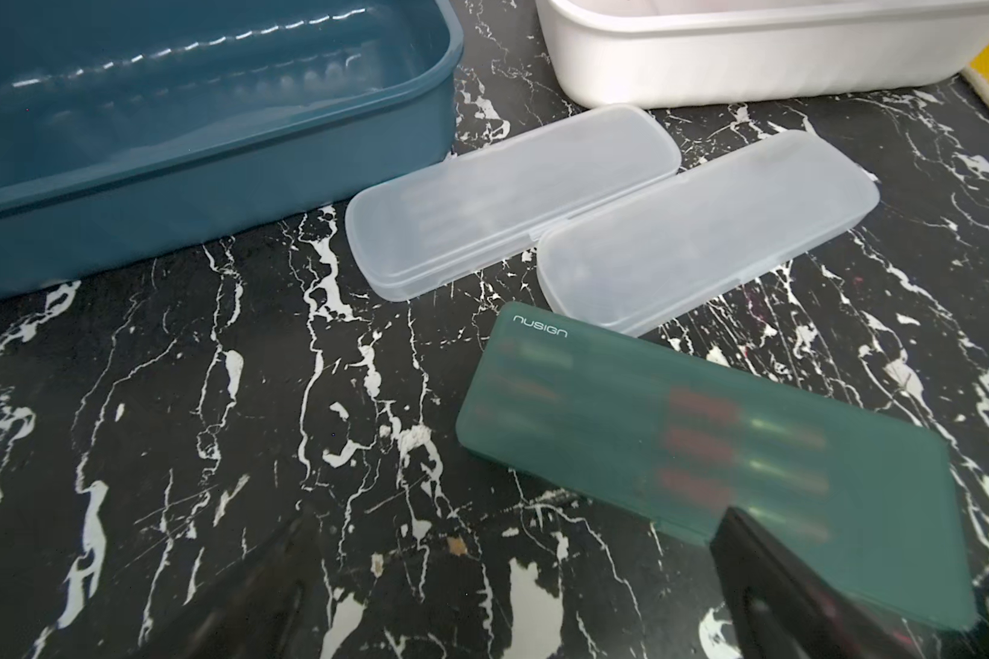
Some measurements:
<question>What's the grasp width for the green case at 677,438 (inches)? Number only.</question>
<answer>2.8</answer>
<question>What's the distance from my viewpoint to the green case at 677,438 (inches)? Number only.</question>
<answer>6.8</answer>
